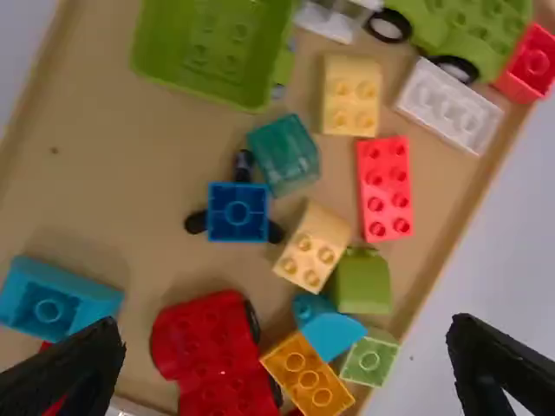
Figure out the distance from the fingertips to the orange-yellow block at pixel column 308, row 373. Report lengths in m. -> 0.138 meters
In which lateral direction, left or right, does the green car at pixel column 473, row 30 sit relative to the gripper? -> right
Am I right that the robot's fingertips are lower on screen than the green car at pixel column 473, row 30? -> yes
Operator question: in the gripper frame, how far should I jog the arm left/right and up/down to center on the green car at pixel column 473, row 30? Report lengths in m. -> right: 0.104 meters and up: 0.081 meters
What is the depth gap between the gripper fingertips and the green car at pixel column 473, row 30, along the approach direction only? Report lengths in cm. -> 14.2 centimeters
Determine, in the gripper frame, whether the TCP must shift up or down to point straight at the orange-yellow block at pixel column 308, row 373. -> down
